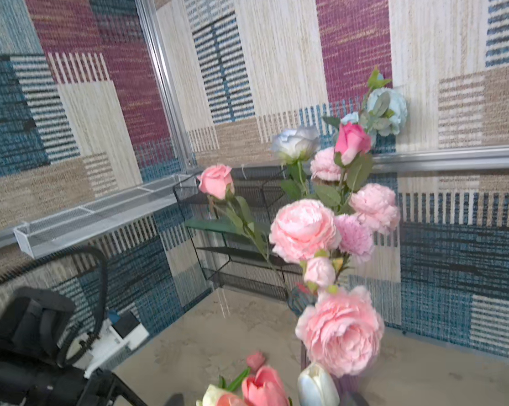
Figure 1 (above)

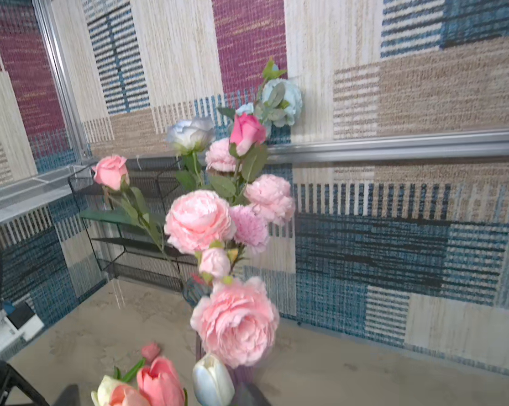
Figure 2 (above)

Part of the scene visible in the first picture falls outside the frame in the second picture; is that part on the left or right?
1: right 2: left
2

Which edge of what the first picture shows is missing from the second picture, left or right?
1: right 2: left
2

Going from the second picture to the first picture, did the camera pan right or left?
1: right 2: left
2

